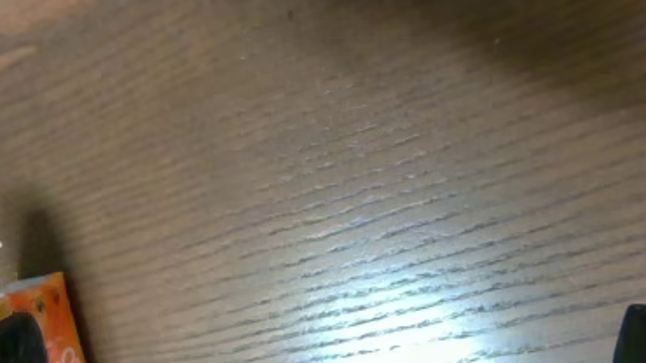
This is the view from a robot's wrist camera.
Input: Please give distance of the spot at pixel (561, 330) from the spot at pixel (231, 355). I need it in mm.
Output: Looks like 112 mm.
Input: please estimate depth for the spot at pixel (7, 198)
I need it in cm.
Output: Close to 22 cm.
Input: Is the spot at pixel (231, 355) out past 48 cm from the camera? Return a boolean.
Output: False
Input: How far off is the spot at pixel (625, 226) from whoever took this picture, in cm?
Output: Maybe 16 cm.
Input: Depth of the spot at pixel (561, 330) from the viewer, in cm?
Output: About 17 cm.
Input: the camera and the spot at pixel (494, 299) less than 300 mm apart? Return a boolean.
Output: True
